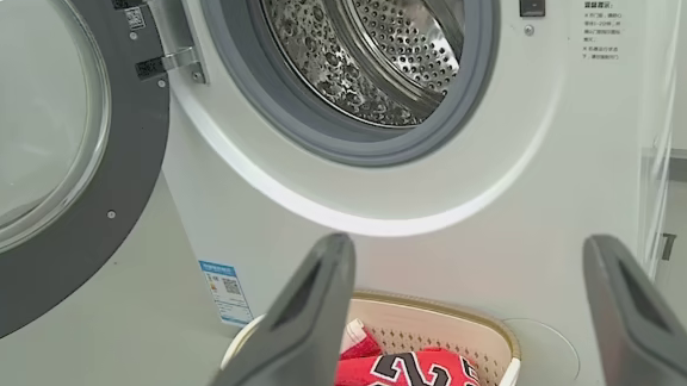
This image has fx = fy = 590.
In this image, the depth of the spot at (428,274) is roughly 65.0 cm.
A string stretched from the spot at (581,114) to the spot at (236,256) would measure 49.7 cm.
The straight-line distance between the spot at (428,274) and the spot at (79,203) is 36.0 cm.
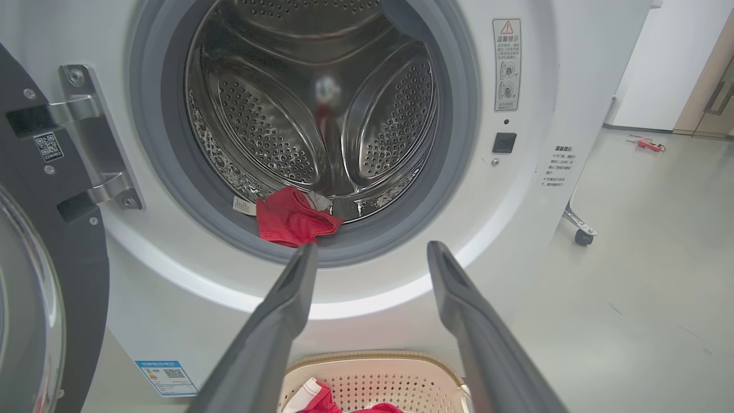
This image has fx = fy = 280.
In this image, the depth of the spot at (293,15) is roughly 48.7 cm.
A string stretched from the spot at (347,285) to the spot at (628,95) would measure 337.0 cm.
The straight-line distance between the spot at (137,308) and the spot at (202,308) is 8.3 cm.
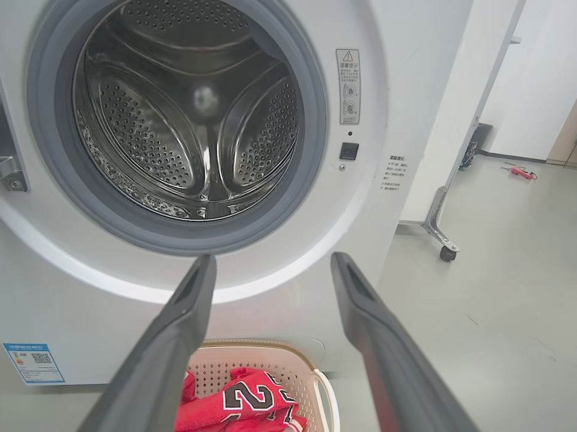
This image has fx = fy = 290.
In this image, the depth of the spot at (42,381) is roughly 45.1 cm.
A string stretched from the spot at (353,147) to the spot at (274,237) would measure 16.1 cm.
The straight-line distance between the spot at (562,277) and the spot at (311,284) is 118.0 cm.
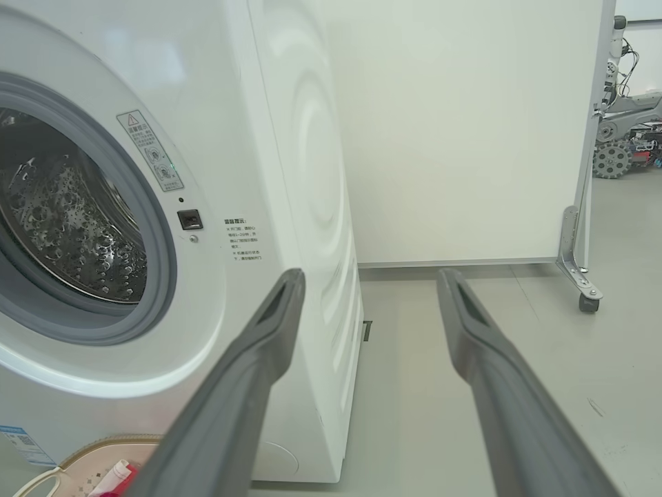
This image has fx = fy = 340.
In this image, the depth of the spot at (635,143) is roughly 190.0 cm.
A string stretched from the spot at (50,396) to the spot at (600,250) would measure 148.0 cm.
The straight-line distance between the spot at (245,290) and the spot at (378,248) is 70.2 cm.
